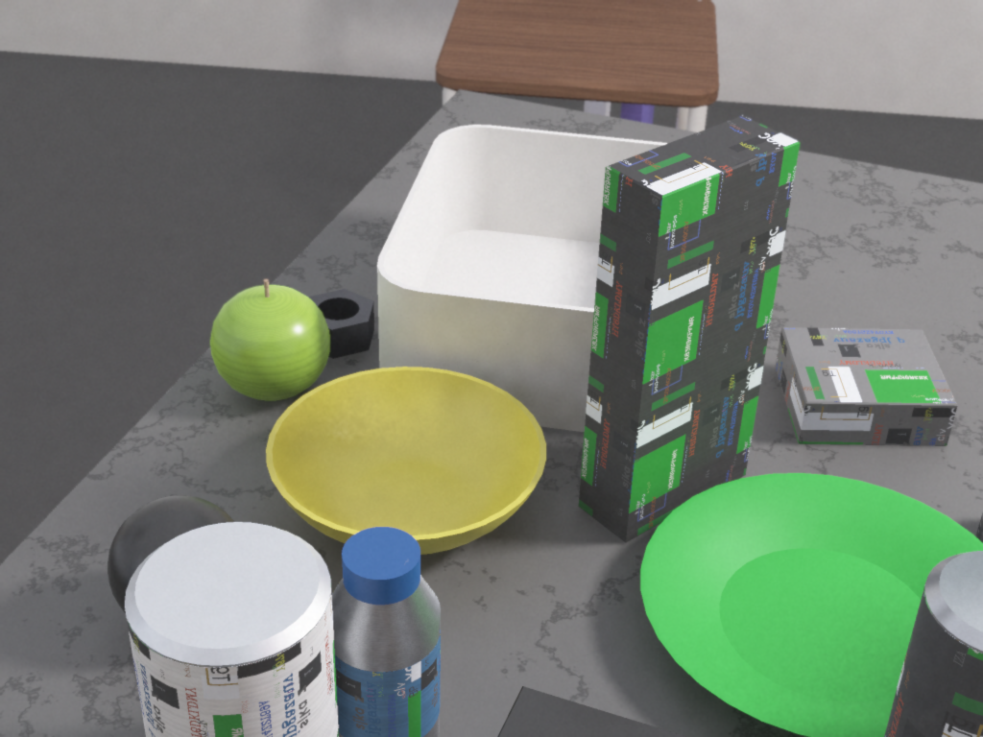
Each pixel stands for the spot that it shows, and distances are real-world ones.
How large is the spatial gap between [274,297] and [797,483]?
291 millimetres

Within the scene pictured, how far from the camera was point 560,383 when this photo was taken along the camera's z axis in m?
0.77

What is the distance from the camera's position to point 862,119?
319.8cm

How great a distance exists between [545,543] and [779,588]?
114mm

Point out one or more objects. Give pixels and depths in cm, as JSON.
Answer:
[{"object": "bottle", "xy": [386, 639], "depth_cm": 55.0}, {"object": "bowl", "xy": [407, 455], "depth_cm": 75.6}]

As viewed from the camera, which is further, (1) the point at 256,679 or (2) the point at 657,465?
(2) the point at 657,465

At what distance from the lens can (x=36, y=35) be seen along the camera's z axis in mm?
3350

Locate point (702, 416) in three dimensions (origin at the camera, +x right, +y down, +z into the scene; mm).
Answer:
(102, 23, 700)

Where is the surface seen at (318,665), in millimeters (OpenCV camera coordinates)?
(-63, 108, 524)

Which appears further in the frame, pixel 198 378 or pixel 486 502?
pixel 198 378

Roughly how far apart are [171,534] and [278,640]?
0.13 metres

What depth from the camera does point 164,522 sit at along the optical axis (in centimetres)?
62.2

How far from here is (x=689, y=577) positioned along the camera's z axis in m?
0.68

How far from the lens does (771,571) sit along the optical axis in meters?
0.69

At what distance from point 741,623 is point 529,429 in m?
0.14

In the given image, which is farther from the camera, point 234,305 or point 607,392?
point 234,305

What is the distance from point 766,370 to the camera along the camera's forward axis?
2.741 feet

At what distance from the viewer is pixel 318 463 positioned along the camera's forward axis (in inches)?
28.93
